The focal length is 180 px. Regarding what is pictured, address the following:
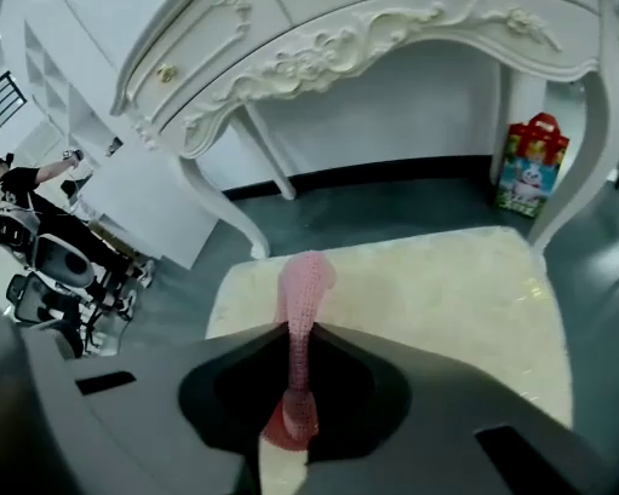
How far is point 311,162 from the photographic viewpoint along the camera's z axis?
31.54 inches

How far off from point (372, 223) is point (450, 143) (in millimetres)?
430

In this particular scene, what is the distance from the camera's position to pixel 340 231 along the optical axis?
2.399 ft

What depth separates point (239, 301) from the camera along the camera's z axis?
0.185m

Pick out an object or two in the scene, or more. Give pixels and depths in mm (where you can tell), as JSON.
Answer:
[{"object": "narrow pink strip", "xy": [301, 291], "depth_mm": 102}, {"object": "colourful gift bag", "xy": [532, 170]}, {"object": "white carved dressing table", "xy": [380, 16]}]

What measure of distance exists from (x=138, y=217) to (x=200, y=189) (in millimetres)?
637

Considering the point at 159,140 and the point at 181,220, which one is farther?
the point at 181,220

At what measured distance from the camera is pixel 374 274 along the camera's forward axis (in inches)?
5.68

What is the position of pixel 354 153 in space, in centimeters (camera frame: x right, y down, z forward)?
(18.9, -39.2, 69.4)

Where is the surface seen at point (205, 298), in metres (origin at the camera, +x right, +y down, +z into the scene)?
(-0.537, 0.269, 0.856)

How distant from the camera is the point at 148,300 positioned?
110.5 centimetres

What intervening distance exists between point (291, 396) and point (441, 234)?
17.1 cm

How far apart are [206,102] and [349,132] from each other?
55.0 centimetres

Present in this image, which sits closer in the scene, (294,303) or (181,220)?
(294,303)

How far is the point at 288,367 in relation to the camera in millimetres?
100

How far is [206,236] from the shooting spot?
1112 mm

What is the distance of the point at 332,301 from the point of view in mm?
146

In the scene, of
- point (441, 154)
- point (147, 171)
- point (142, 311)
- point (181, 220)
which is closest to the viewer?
point (441, 154)
